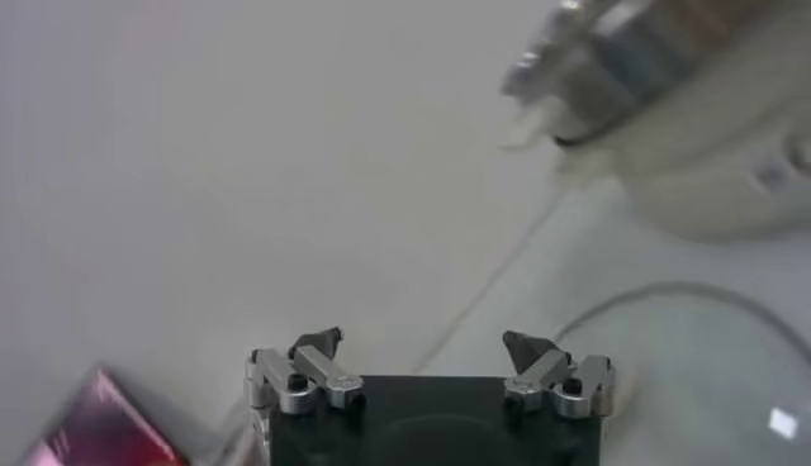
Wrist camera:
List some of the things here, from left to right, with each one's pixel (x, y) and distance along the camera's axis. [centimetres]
white kitchen appliance: [701, 109]; 26.8 cm
clear glass lid: [707, 376]; 29.5 cm

